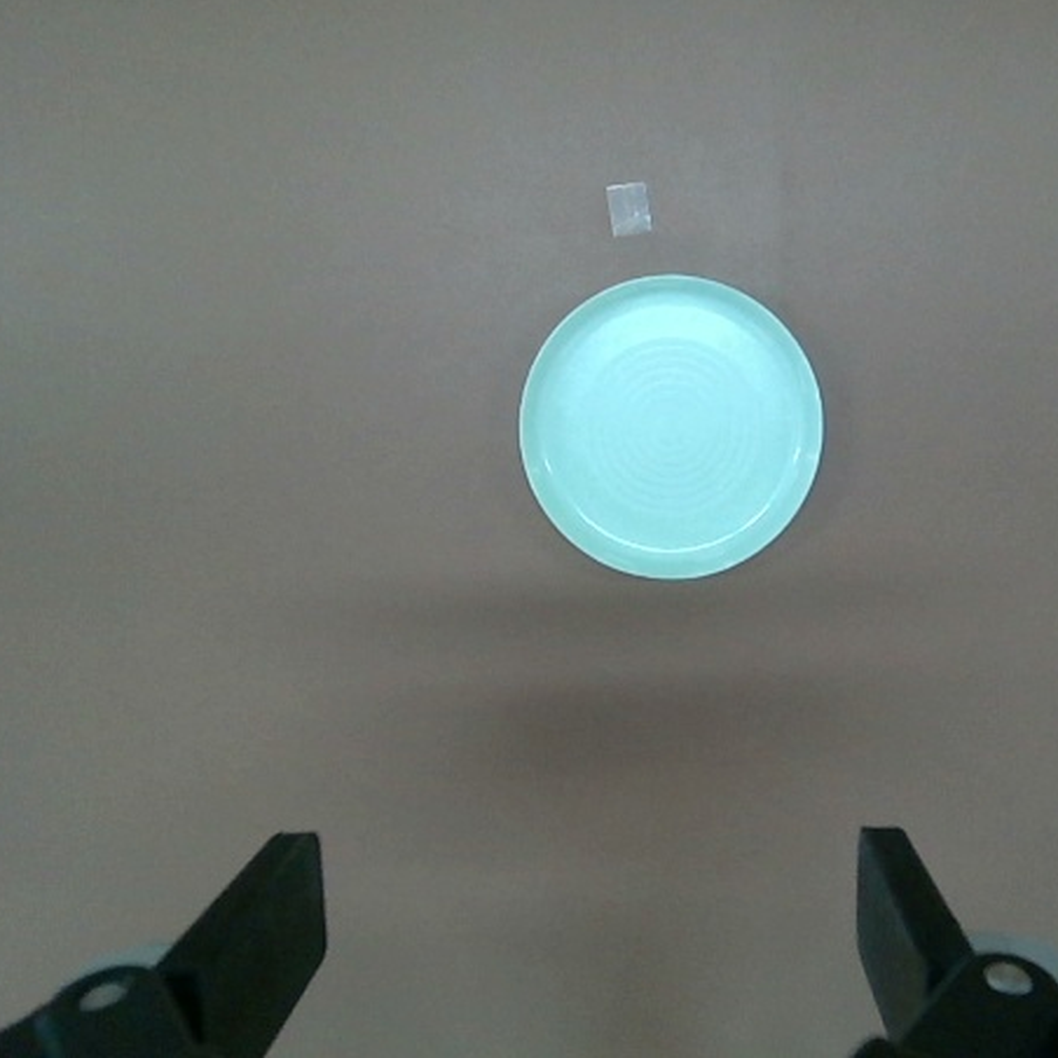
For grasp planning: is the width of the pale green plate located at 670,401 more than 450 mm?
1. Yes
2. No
2. No
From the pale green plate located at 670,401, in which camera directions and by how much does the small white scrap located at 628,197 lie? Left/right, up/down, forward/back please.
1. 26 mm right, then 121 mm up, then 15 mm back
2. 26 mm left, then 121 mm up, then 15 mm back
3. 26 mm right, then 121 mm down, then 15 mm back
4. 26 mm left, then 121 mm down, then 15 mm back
2. 26 mm left, then 121 mm up, then 15 mm back
